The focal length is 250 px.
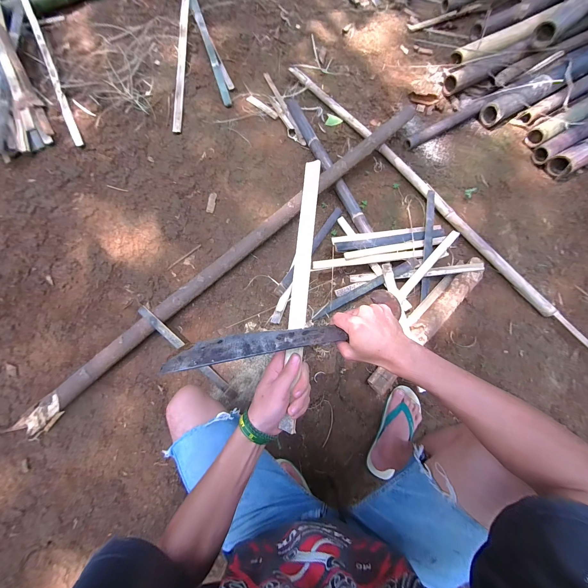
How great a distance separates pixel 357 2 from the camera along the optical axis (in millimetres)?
1232

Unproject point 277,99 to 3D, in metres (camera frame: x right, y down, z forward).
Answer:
(-0.073, -0.854, 1.087)

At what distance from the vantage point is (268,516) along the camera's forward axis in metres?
0.486

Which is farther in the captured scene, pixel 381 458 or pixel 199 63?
pixel 199 63

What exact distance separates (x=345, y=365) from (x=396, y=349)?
490 mm

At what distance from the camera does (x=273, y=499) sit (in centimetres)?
50.9

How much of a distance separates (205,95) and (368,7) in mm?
932

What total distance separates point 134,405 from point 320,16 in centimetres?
190.3

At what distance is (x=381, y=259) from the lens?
87.3 centimetres

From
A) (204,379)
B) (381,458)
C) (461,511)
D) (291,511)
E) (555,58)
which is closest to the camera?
(461,511)

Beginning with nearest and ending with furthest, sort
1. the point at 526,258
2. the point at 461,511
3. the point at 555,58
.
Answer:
1. the point at 461,511
2. the point at 526,258
3. the point at 555,58

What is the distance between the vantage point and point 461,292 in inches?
32.78

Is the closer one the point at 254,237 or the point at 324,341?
the point at 324,341

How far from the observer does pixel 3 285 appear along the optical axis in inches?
36.12

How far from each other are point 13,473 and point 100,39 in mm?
1812

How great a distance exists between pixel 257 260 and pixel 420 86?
1.055m

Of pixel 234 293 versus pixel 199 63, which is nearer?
pixel 234 293

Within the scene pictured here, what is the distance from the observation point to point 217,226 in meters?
0.960

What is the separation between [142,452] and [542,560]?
0.934 m

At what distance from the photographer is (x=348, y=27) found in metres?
1.196

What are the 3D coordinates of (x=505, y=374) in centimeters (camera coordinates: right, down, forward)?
(69.6, 26.4, 81.4)

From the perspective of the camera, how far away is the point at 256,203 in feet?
3.218

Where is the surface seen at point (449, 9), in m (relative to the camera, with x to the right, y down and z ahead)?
(0.704, -1.290, 1.119)
